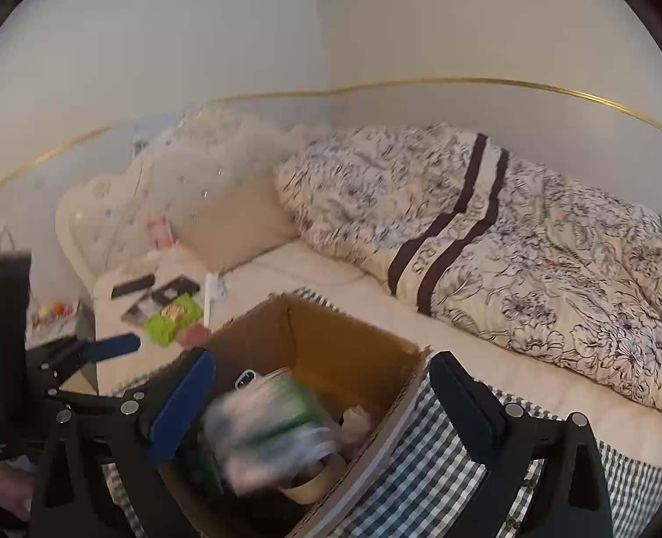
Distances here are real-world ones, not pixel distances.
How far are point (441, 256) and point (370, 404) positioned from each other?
1.202 feet

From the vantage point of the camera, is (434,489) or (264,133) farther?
(264,133)

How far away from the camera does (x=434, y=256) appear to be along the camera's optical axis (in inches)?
22.72

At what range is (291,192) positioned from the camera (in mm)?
851

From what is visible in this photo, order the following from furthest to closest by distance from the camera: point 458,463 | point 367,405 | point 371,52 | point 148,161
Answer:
point 371,52 > point 148,161 > point 367,405 > point 458,463

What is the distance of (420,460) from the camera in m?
0.270

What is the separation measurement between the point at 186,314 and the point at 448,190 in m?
0.758

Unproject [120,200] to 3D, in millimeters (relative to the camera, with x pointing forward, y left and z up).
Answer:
(831, 853, 284)

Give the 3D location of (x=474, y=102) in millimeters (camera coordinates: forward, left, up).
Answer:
(911, -638, 738)

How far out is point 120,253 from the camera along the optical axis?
86.7 centimetres

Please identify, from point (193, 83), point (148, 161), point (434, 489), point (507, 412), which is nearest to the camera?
point (507, 412)

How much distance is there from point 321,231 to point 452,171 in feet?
1.421

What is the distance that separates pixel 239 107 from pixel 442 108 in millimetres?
1011

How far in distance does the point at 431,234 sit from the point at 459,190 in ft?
0.618

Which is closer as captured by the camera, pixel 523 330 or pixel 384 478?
pixel 384 478

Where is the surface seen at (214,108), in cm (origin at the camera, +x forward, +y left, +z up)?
(105.8, 55.5, 78.0)

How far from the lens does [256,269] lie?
0.765 m

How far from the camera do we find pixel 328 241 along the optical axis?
0.764 meters

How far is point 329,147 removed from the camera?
0.877 meters

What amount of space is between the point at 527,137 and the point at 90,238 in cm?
183.1

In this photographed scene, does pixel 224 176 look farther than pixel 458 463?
Yes

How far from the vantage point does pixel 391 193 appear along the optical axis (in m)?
0.795

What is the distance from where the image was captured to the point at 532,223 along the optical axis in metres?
0.603
